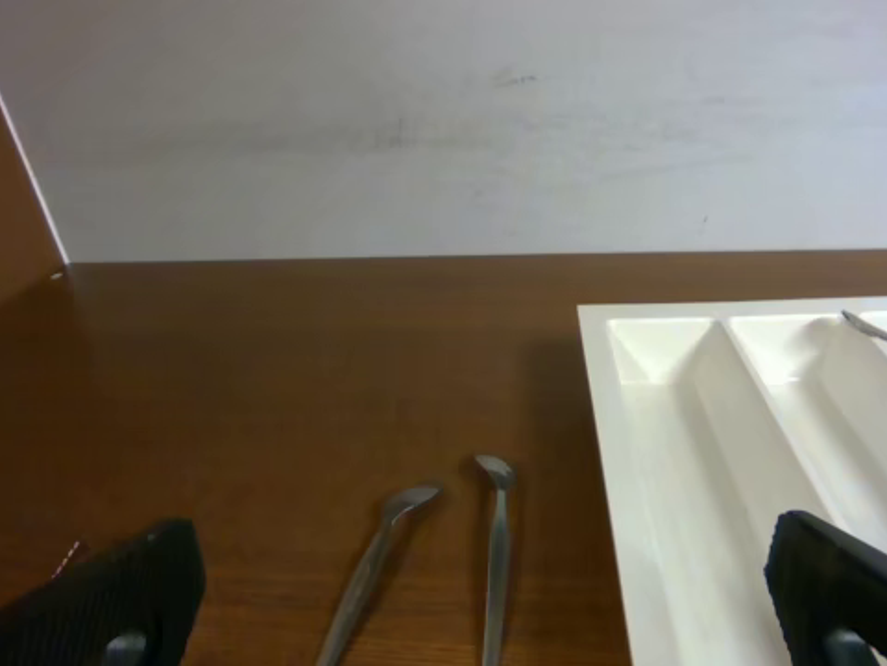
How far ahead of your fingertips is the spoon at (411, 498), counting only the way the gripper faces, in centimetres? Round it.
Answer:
Approx. 19 centimetres.
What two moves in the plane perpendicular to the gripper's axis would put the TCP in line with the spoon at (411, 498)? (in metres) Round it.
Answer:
Left: 0.04 metres / down: 0.16 metres.
